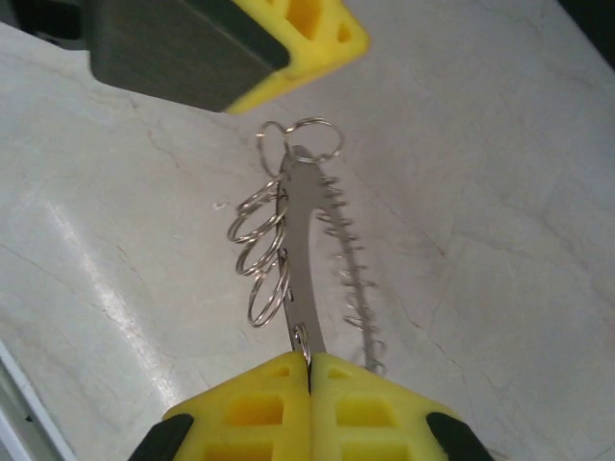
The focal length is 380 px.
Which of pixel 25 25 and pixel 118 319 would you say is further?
pixel 118 319

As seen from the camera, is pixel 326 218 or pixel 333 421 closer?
pixel 333 421

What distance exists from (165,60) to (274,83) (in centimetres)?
2.3

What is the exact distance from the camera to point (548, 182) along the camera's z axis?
27.8 centimetres

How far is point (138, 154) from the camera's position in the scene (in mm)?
254

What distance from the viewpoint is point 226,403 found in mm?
69

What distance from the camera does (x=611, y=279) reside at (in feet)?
0.913

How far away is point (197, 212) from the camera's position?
255 mm

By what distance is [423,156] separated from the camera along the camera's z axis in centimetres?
27.1

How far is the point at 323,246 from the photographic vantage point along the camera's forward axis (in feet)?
0.858

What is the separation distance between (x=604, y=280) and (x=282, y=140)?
0.851ft

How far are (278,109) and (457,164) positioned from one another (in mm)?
135

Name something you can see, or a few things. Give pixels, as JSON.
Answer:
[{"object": "keyring", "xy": [300, 230]}]

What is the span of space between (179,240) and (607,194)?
1.036ft

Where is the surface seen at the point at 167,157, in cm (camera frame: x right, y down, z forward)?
(-9.2, -5.1, 25.6)

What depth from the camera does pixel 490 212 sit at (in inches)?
10.75

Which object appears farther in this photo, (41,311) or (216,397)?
(41,311)

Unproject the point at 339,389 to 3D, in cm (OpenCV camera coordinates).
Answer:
(0.7, 3.0, 7.2)
